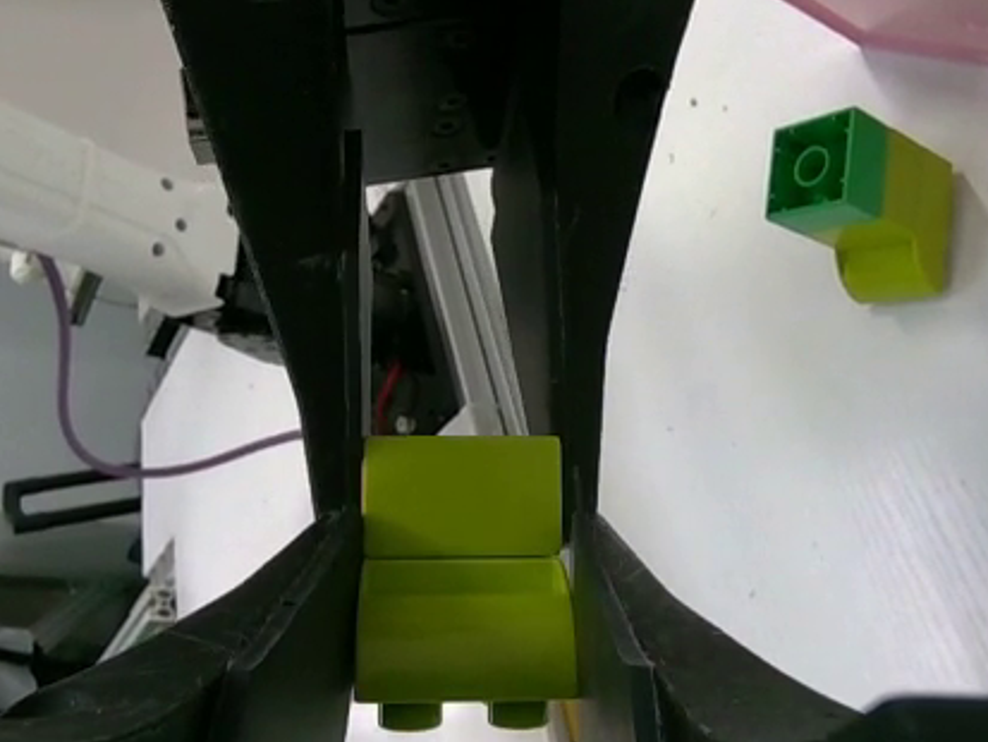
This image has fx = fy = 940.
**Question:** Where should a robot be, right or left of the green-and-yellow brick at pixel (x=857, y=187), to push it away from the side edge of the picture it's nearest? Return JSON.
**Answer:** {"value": "right"}

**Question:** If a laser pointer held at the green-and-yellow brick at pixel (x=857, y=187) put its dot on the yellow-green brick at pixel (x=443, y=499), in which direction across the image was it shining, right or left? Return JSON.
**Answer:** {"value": "left"}

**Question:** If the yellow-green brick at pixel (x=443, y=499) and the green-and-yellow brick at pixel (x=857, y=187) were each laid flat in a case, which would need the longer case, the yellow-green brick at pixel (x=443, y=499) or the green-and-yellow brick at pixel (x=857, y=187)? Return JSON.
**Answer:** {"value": "the green-and-yellow brick"}

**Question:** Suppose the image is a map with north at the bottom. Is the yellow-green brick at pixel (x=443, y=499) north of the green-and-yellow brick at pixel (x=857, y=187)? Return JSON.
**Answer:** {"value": "yes"}

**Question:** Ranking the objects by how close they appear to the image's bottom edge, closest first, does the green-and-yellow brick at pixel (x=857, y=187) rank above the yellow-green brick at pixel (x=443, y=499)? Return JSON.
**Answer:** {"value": "no"}

